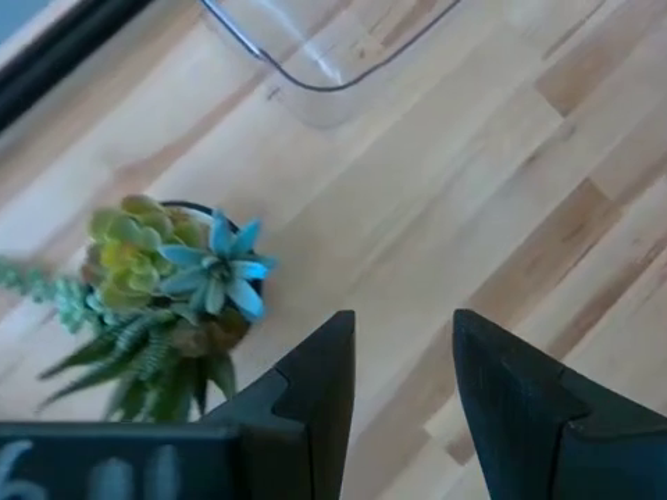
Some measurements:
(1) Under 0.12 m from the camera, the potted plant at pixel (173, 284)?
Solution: No
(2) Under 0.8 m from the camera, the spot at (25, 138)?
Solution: Yes
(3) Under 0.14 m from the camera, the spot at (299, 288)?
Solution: No
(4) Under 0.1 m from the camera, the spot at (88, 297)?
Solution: No
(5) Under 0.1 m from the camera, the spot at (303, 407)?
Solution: Yes
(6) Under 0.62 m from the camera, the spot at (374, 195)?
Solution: Yes
